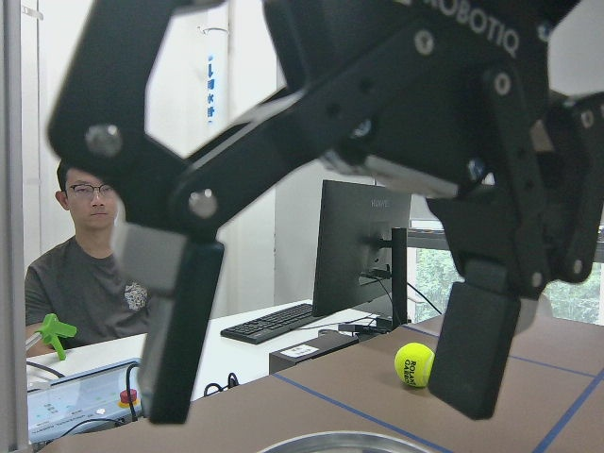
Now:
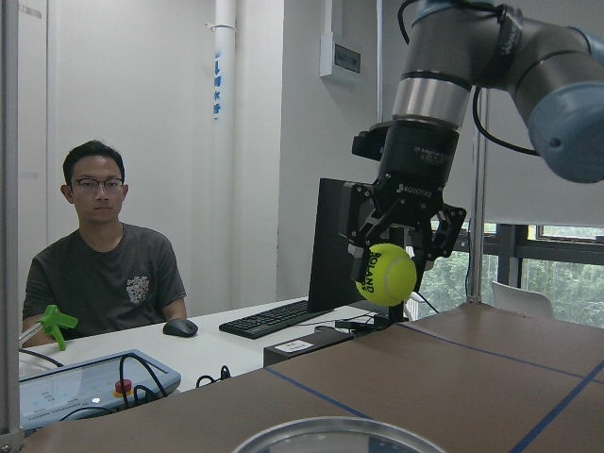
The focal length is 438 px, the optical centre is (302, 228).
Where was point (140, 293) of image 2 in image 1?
[138, 299]
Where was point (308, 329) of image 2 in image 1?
[311, 333]
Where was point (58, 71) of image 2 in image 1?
[49, 75]
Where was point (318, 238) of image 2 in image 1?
[322, 241]
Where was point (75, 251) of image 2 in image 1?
[72, 258]
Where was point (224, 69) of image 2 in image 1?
[217, 72]
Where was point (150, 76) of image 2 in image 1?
hidden
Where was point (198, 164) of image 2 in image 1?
hidden
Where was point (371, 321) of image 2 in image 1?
[373, 323]
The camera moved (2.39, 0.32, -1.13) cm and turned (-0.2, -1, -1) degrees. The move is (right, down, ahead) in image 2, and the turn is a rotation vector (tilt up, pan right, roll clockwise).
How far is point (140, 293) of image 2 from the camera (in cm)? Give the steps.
Same point in image 1: (138, 299)
Lens distortion: small
Without the rotation = (138, 299) rotated by (0.2, 1, 1) degrees = (146, 294)
Shift in x = 146 - 140 = 6 px, too small to triangulate
Depth by eye ≈ 147.1 cm
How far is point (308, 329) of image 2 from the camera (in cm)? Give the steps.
Same point in image 1: (311, 333)
Lens distortion: small
Without the rotation = (311, 333) rotated by (0.2, 1, 1) degrees = (317, 332)
Shift in x = 317 - 308 = 9 px, too small to triangulate
Depth by eye ≈ 133.1 cm
